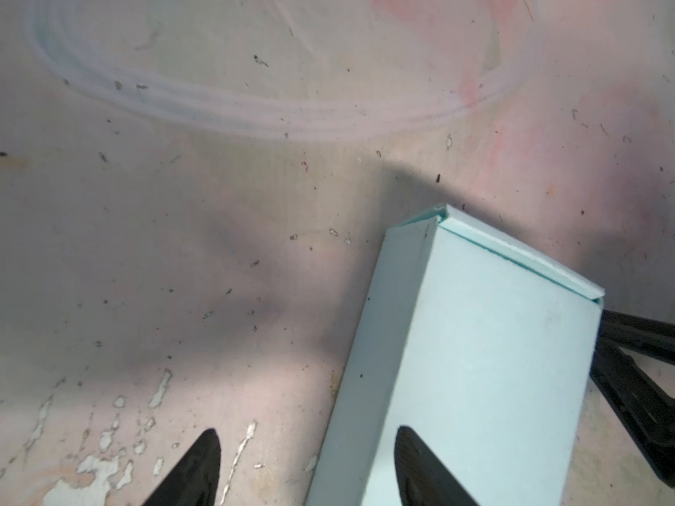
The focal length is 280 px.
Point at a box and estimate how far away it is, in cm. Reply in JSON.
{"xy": [469, 361], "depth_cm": 12.3}
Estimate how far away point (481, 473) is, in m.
0.124
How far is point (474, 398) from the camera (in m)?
0.123
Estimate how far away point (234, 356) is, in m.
0.136
